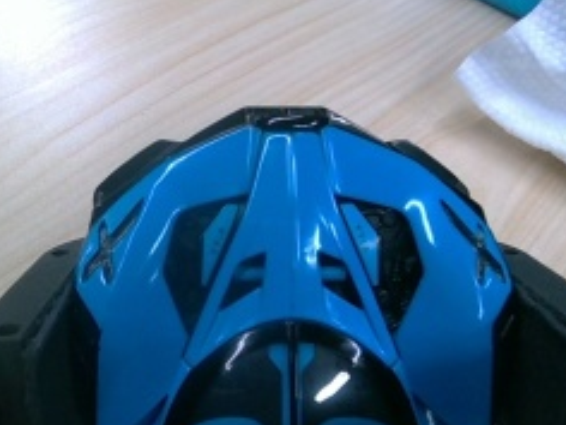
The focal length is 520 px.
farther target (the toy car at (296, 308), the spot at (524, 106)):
the spot at (524, 106)
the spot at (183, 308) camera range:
6.9cm
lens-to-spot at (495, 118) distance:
23.1cm
